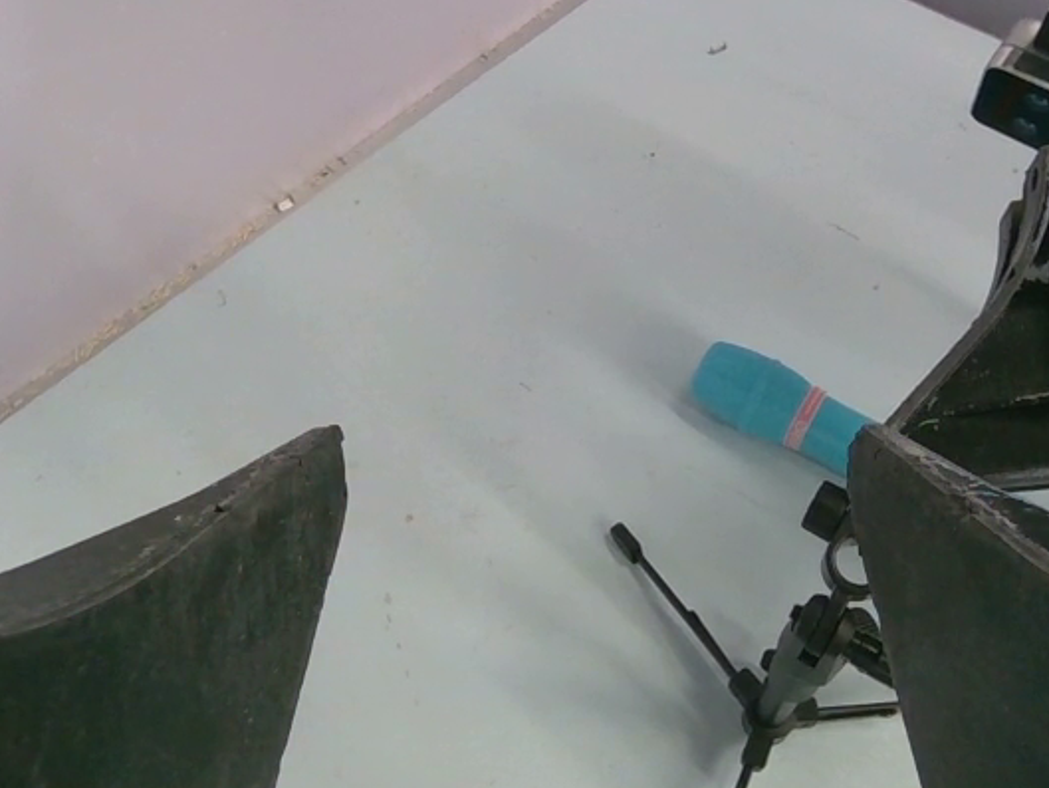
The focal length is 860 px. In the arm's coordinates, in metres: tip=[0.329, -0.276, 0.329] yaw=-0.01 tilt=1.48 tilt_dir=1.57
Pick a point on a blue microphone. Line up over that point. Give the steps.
Blue microphone: pixel (754, 392)
Going straight down, the gripper lands at: (653, 755)
Error right in the picture ≈ 0.062 m
Error up in the picture ≈ 0.178 m
Picture right, in the arm's axes = (cos(yaw), sin(yaw)) = (cos(-0.01), sin(-0.01)) = (1.000, -0.010)
Picture up, in the arm's axes = (-sin(yaw), cos(yaw)) = (0.010, 1.000)
Move = error right * picture right + error up * picture up = 0.062 * (1.000, -0.010) + 0.178 * (0.010, 1.000) = (0.064, 0.177) m
New position = tip + move = (0.329, -0.276) + (0.064, 0.177) = (0.393, -0.099) m
Distance to move = sqrt(0.064^2 + 0.177^2) = 0.188 m
Lined up before moving (within 0.02 m)? 0.188 >= 0.02, so no
